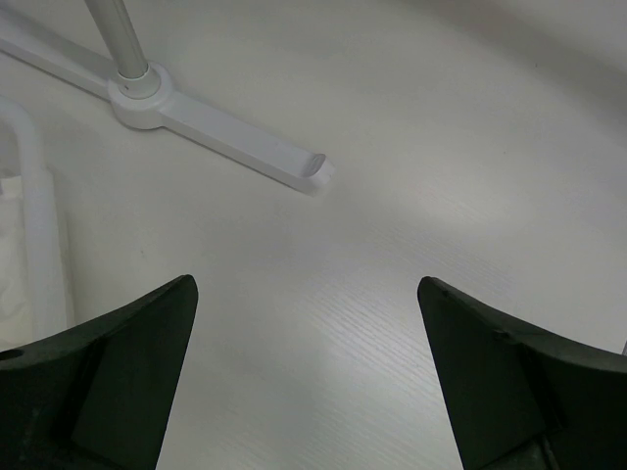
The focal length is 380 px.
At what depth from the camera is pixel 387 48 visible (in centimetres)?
39.8

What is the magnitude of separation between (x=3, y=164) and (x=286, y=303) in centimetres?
22.7

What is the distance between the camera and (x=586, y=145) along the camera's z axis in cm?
38.3

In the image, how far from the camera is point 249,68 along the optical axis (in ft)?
1.241

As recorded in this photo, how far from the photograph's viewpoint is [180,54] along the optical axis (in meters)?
0.377

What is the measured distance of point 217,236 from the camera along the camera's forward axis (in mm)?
329

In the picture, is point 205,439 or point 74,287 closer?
point 205,439

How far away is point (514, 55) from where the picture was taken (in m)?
0.408

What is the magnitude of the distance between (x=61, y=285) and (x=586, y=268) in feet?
1.360

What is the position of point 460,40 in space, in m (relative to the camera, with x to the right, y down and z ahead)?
(0.157, -0.214, 0.408)

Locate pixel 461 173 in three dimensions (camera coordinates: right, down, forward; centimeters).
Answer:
(14.0, -6.2, 36.3)

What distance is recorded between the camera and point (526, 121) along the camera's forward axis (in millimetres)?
385

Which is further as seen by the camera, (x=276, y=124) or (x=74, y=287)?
(x=276, y=124)

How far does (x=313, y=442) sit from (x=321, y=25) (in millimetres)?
395

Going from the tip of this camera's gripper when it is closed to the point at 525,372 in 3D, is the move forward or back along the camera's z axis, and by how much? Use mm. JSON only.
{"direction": "back", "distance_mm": 72}

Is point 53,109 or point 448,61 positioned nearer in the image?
point 53,109

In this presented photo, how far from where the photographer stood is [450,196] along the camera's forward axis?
0.355 meters

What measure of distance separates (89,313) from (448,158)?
1.130 feet

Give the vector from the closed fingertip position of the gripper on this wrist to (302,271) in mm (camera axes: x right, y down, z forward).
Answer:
(-9, 9, 176)

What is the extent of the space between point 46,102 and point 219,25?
7.17 inches

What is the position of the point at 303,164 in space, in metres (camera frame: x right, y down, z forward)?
(-0.010, -0.064, 0.331)

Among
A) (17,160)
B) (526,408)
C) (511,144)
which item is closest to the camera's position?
(526,408)

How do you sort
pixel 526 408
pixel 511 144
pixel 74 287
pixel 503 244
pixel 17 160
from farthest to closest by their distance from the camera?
1. pixel 511 144
2. pixel 503 244
3. pixel 74 287
4. pixel 17 160
5. pixel 526 408

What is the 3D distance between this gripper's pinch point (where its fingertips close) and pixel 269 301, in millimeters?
175

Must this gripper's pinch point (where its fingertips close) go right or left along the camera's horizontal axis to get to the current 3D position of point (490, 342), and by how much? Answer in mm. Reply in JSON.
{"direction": "right", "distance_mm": 44}

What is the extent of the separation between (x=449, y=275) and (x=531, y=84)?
23.4cm

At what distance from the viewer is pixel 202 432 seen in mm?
286
